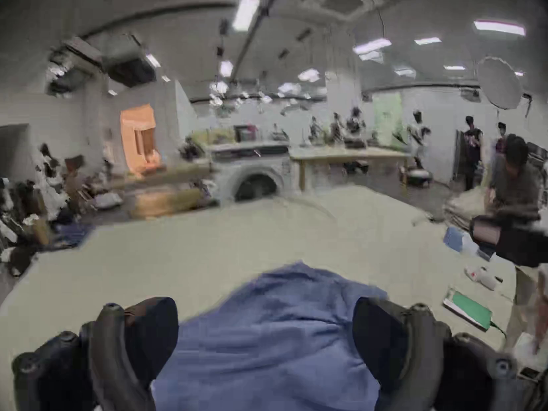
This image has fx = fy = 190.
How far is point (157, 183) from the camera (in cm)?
125.8
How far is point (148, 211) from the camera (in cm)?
137.7
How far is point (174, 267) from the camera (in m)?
0.511
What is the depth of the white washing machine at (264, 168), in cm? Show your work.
Real size ≈ 58.7 cm
Opposite edges: (214, 175), (292, 165)
Size in the image = √((292 − 214)² + (175 − 165)²) = 79 px
Distance = focal length × real size ÷ size in the image = 190 × 58.7 ÷ 79 = 141.2 cm
